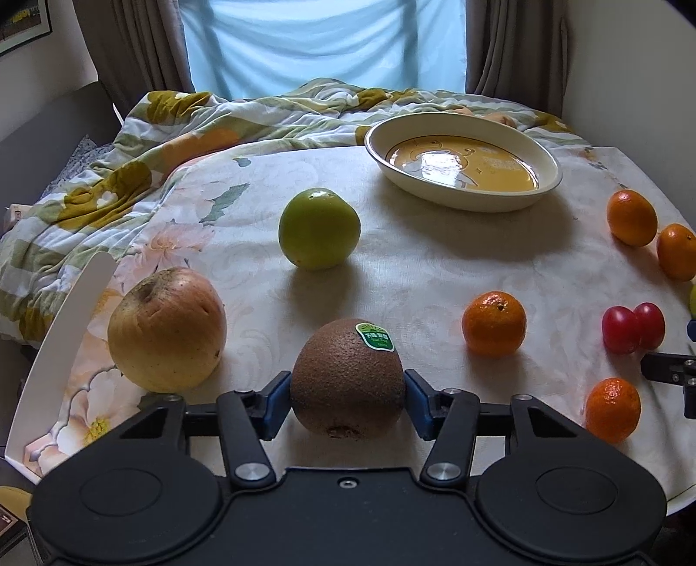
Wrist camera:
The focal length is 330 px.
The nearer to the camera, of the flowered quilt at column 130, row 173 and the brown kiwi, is the brown kiwi.
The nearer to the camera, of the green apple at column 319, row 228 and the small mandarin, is the small mandarin.
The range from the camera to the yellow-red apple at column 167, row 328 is 0.135 metres.
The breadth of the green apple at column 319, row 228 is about 0.052 metres.
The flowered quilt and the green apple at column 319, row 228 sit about 0.863 metres from each other.
